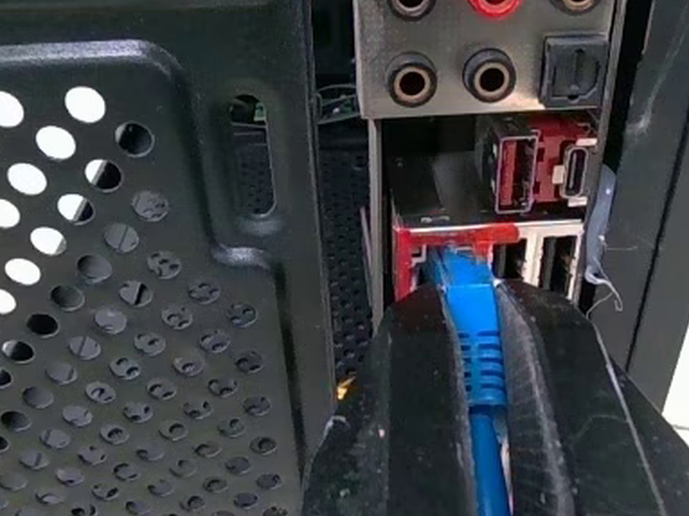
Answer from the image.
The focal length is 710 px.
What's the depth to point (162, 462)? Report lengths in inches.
I'd say 5.7in.
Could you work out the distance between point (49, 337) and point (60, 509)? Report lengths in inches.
About 1.8in apart.
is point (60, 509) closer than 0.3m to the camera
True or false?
True
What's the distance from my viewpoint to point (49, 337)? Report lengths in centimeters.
It's 12.7cm away.
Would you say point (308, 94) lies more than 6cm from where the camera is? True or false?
True
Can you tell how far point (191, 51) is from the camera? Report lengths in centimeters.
It's roughly 10.1cm from the lens.
